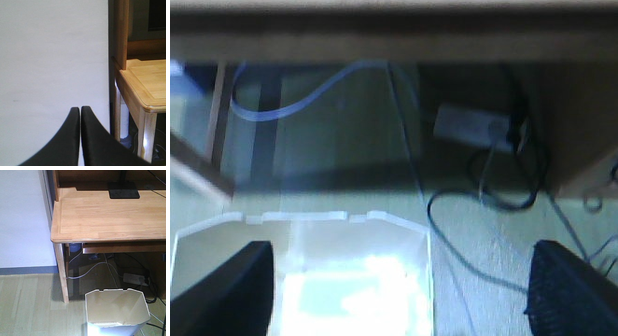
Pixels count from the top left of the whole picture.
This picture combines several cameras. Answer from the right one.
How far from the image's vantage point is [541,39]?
0.431 meters

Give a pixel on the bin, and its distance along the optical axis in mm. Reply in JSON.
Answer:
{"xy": [307, 294], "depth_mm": 988}

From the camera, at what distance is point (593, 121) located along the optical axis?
2.653 feet

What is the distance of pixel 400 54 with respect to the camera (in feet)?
1.467

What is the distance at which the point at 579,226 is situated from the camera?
1.015m

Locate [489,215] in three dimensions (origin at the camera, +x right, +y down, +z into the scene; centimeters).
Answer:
(21.6, 10.6, 103.9)

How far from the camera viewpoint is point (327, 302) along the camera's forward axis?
3.371 ft

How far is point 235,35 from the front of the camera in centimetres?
42.5

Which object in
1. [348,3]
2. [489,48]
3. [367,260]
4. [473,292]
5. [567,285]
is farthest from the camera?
[473,292]

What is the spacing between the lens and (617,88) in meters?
0.703

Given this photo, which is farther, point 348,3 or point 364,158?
point 364,158

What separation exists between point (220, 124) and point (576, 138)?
722 mm

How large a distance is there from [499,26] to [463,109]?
65.8 cm

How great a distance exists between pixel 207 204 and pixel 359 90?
432 millimetres

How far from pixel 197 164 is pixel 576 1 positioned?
0.711 meters

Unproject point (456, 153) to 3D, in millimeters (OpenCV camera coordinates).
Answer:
(143, -33, 1060)

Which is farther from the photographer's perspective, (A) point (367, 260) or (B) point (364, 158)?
(B) point (364, 158)

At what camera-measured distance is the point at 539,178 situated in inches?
41.05
